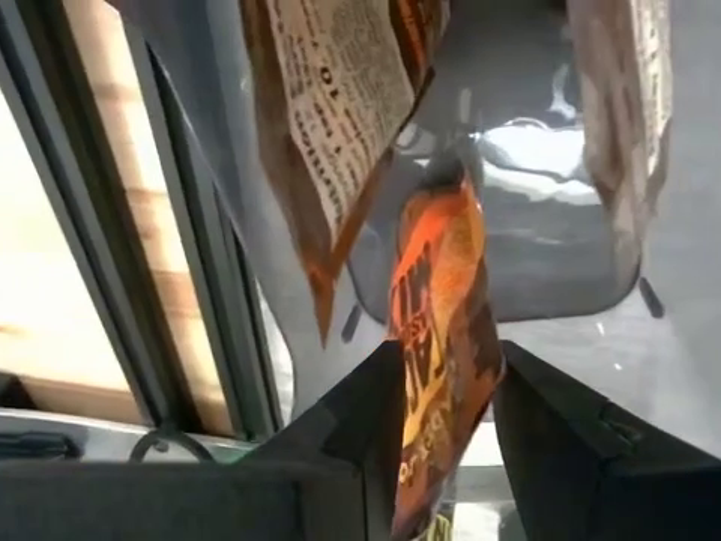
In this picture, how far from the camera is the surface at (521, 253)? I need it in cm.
19.8 centimetres.
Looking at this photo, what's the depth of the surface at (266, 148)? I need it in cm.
7.3 centimetres.
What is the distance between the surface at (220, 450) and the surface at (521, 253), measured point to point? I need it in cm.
19.8 centimetres.
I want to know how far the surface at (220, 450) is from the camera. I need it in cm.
27.8 centimetres.
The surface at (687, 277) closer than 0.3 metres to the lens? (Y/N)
Y.
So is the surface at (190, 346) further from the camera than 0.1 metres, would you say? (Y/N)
Y.
